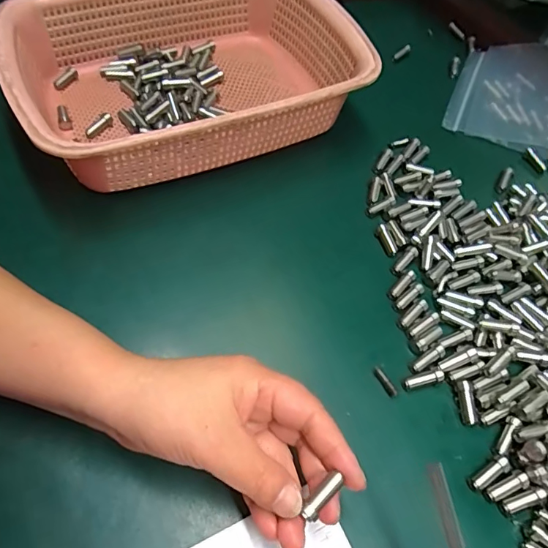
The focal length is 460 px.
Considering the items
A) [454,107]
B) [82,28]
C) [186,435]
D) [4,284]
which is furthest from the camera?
[454,107]

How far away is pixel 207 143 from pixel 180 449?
23.3 centimetres

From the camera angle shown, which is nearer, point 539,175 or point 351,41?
point 351,41

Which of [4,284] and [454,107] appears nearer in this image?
[4,284]

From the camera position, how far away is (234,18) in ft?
1.632

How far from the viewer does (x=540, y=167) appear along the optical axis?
463 millimetres

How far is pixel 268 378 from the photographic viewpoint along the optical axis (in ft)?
0.791

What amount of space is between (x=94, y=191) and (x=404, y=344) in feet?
0.879

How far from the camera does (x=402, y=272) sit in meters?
0.368

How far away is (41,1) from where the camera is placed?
0.397 meters

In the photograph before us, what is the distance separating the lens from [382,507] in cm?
28.0

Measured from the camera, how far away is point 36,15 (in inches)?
15.80

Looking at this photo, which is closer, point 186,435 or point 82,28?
point 186,435

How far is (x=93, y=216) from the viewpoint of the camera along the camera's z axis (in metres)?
0.362

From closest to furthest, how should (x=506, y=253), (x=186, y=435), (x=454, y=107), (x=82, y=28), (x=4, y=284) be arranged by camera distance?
(x=186, y=435) → (x=4, y=284) → (x=506, y=253) → (x=82, y=28) → (x=454, y=107)

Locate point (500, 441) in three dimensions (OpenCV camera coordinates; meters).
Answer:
(0.141, 0.105, 0.301)

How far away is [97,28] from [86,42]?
0.72 inches

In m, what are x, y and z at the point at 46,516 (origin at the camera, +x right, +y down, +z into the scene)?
(-0.123, 0.131, 0.244)

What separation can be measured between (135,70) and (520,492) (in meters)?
0.471

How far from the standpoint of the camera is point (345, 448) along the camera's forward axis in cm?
23.6

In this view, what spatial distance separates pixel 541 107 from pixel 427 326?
325 millimetres

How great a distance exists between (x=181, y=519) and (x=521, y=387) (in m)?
0.228

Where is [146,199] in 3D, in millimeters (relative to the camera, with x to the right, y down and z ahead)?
(-106, -62, 379)
